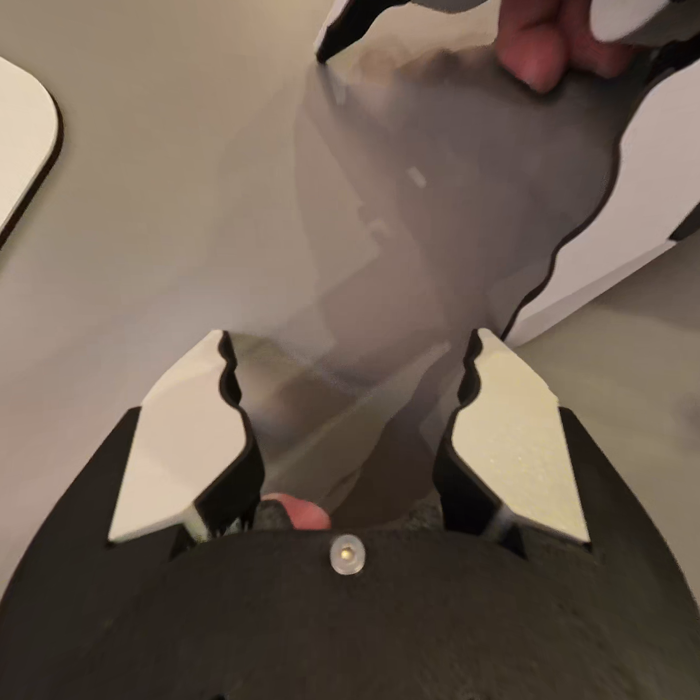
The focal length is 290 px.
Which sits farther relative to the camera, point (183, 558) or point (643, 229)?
point (643, 229)

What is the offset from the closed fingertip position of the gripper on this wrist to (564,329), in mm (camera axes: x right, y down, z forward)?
(101, 1, -4)

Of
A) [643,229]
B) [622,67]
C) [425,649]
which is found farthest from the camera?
[622,67]

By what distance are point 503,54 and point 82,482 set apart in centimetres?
22.4

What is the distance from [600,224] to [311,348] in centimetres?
11.3

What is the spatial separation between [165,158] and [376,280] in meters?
0.118

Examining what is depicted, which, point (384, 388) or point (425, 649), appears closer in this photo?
point (425, 649)

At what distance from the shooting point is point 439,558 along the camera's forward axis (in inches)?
1.91

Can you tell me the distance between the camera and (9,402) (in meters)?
0.138

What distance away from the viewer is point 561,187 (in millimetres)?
141

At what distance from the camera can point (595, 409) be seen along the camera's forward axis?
13.7 cm

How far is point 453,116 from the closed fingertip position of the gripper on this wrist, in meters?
0.114

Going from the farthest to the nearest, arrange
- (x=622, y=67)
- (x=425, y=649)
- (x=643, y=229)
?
(x=622, y=67), (x=643, y=229), (x=425, y=649)

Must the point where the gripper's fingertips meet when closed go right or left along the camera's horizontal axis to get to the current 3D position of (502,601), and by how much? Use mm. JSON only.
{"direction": "right", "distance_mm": 22}

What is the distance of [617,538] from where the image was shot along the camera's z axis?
5.4cm

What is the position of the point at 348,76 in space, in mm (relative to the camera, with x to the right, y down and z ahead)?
(-1, -134, 143)

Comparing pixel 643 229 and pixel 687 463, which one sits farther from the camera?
pixel 687 463

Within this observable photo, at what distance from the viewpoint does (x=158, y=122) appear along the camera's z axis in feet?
0.469

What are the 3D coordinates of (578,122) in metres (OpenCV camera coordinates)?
(0.110, -0.110, 0.142)

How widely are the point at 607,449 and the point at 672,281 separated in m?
0.085

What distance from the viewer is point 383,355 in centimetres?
13.9

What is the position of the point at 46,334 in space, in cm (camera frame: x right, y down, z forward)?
(-14.4, -0.7, 13.9)

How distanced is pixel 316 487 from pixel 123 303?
0.126 metres

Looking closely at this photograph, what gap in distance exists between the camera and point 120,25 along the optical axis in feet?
0.473

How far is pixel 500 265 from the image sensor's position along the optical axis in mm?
140

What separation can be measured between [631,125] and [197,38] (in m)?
0.188

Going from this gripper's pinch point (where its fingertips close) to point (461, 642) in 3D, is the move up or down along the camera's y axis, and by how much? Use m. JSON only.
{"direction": "down", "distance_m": 0.051}
